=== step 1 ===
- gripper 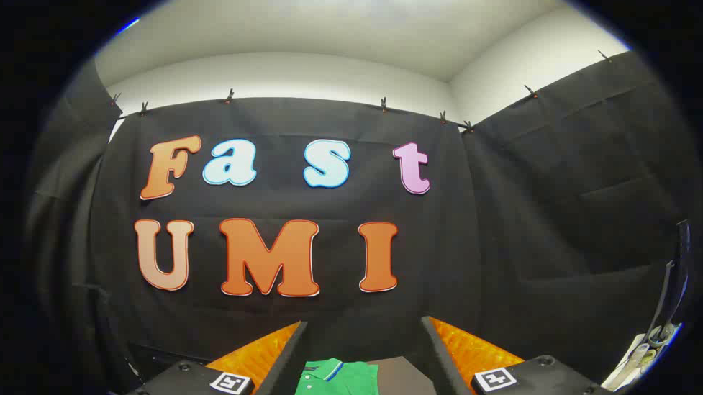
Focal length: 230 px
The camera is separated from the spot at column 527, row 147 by 88 cm.
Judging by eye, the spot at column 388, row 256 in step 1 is 83 cm from the camera.
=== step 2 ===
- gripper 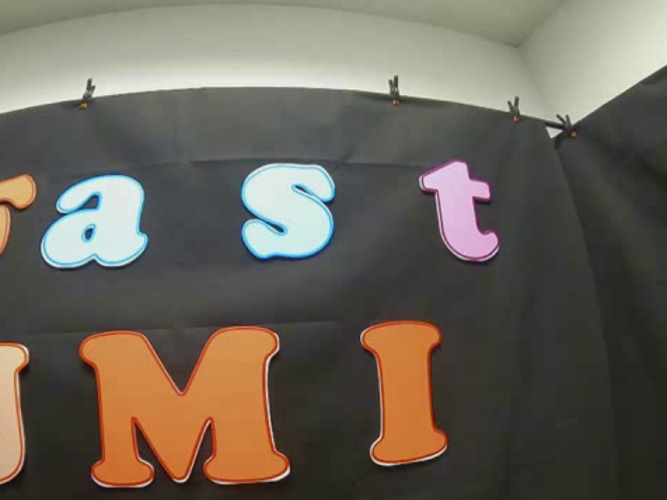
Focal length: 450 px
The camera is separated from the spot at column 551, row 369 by 91 cm.
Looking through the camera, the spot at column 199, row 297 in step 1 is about 55 cm away.
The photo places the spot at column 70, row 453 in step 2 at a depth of 56 cm.
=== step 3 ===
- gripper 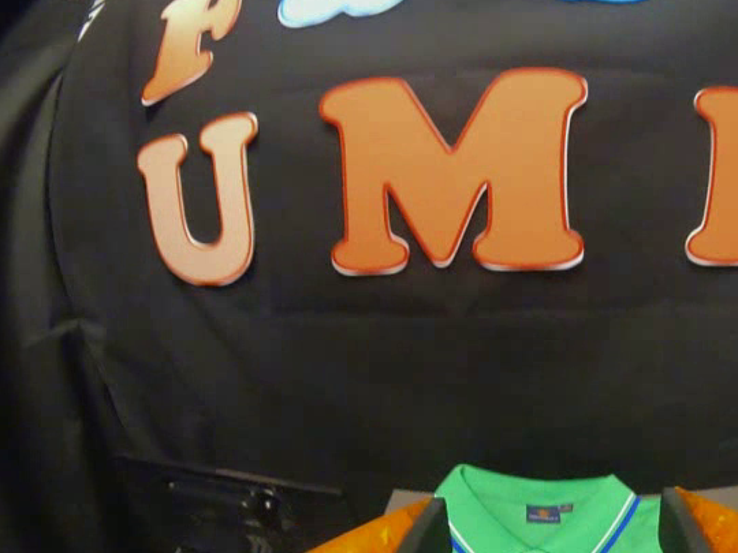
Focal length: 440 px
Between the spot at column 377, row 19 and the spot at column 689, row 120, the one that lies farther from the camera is the spot at column 377, row 19.
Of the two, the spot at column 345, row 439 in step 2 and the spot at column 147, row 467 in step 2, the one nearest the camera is the spot at column 147, row 467 in step 2.
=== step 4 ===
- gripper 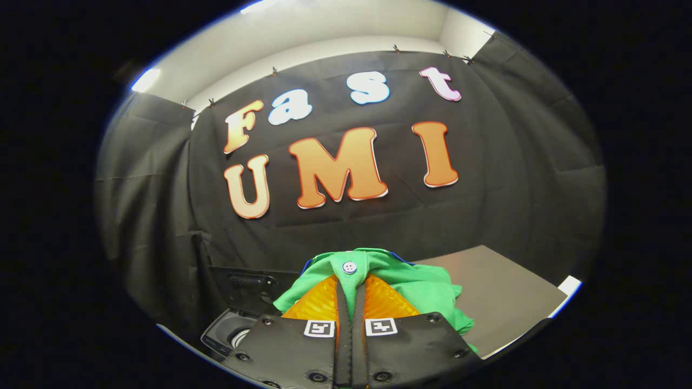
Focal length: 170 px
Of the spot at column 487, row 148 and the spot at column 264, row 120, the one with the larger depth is the spot at column 264, row 120.
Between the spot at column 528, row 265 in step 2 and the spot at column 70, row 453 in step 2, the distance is 107 cm.
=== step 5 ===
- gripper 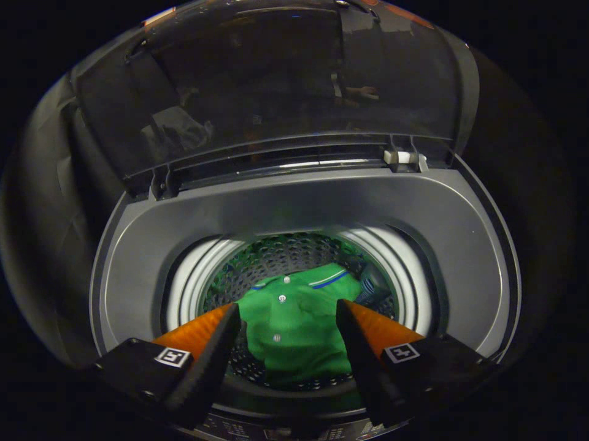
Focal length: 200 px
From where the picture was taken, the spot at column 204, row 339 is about 9 cm away.
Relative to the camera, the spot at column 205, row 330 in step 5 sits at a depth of 10 cm.
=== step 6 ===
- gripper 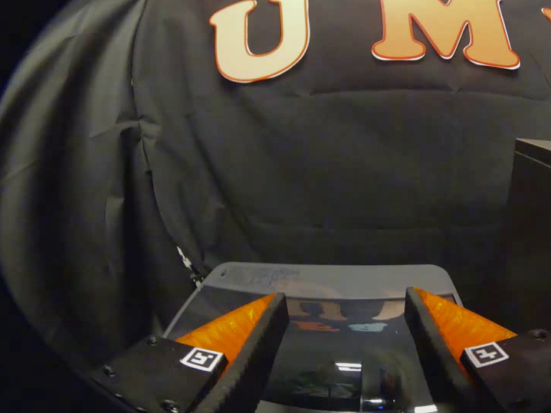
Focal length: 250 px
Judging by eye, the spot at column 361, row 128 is 50 cm from the camera.
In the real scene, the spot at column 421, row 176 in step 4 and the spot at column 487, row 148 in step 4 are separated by 41 cm, point to point.
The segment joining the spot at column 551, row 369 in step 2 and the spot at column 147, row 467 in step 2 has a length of 86 cm.
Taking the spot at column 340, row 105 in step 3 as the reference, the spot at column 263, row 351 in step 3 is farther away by 16 cm.
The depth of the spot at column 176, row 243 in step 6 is 78 cm.
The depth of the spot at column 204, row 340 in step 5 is 8 cm.
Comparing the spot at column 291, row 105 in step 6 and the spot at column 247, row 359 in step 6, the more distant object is the spot at column 291, row 105 in step 6.
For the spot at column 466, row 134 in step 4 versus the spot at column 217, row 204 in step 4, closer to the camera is the spot at column 466, row 134 in step 4.
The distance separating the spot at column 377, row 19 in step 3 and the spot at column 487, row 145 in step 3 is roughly 27 cm.
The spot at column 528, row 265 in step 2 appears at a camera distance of 103 cm.
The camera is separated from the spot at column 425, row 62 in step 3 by 50 cm.
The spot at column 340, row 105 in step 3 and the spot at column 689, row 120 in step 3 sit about 46 cm from each other.
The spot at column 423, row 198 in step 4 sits 62 cm from the camera.
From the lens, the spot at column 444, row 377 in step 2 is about 84 cm away.
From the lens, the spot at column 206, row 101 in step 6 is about 64 cm away.
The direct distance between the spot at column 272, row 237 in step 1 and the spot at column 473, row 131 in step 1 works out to 133 cm.
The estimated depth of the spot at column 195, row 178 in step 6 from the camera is 76 cm.
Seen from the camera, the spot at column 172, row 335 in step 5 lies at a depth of 8 cm.
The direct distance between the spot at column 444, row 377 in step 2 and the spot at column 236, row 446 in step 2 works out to 43 cm.
